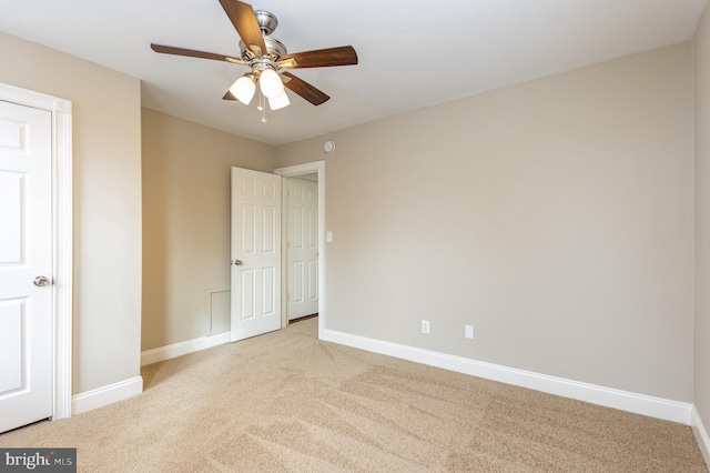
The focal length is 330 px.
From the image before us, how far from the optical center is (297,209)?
5.00 meters

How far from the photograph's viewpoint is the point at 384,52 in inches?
90.2

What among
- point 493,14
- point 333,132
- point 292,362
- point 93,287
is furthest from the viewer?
point 333,132

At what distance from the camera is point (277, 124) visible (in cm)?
370

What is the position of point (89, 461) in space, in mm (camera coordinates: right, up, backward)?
(-1435, -1213, -1798)

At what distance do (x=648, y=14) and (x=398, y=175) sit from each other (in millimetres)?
2058

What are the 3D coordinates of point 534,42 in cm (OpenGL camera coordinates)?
(117, 127, -218)

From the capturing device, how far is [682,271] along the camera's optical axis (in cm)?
216

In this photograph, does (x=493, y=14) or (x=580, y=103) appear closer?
(x=493, y=14)

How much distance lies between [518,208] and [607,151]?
2.28 feet

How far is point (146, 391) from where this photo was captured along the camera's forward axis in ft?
8.68

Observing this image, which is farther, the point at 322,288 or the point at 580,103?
the point at 322,288

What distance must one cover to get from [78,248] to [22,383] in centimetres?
90

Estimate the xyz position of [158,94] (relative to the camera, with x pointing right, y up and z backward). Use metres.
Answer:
(-1.74, 1.25, -2.94)

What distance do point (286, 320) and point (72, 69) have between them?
3394 millimetres

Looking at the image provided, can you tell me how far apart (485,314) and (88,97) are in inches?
139

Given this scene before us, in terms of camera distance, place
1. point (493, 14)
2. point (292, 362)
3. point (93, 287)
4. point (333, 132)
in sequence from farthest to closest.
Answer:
point (333, 132) > point (292, 362) > point (93, 287) > point (493, 14)

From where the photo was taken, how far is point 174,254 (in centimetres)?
348

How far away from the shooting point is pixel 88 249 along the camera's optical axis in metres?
2.38

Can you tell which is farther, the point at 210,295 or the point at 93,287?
the point at 210,295

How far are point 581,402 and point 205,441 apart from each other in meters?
2.58

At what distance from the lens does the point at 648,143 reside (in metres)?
2.26

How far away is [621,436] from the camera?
2.01 meters
